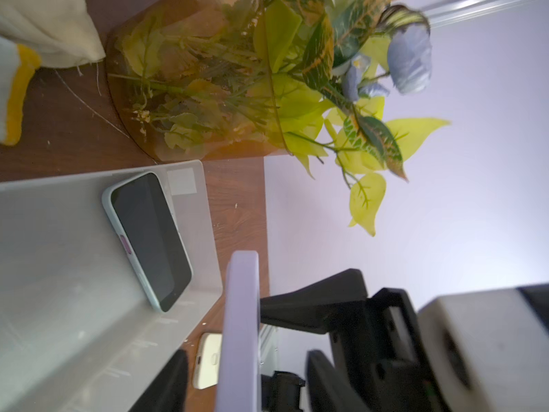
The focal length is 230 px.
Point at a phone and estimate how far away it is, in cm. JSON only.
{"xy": [135, 203], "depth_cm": 25.3}
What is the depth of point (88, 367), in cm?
20.9
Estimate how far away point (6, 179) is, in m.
0.160
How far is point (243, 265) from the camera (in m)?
0.094
